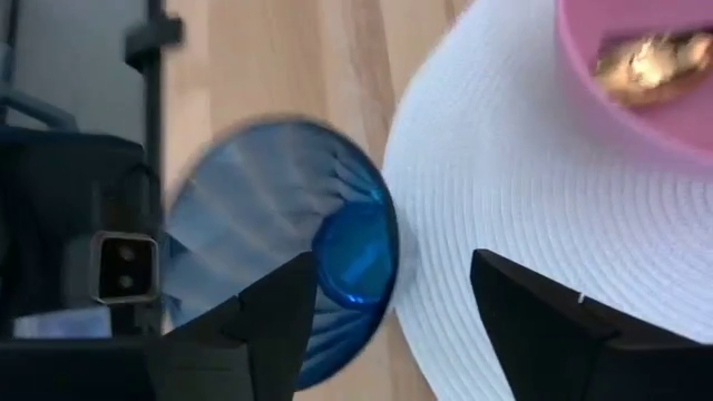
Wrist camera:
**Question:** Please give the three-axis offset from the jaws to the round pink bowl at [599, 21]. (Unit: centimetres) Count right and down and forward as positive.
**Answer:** (+11.9, -7.9, +11.8)

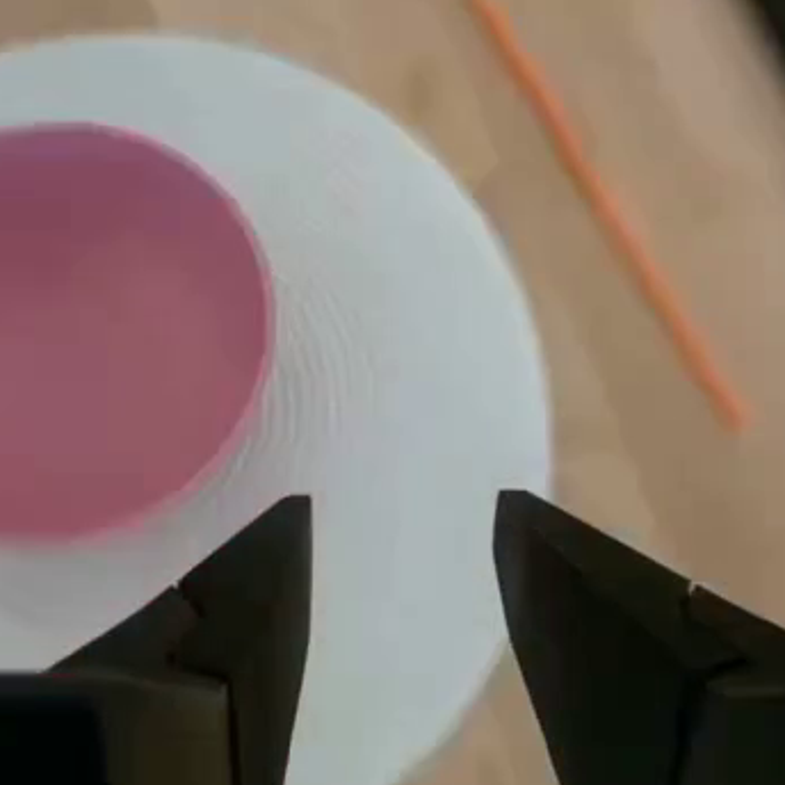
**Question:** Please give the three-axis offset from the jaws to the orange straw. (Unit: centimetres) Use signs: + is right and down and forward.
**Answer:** (+8.7, -7.8, +30.9)

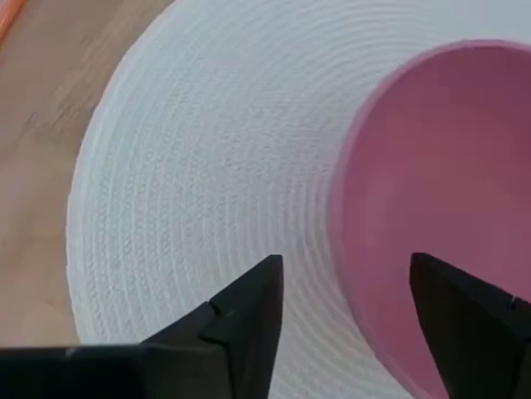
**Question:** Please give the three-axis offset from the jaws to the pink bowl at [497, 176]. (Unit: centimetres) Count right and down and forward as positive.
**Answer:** (+7.4, -1.2, +6.0)

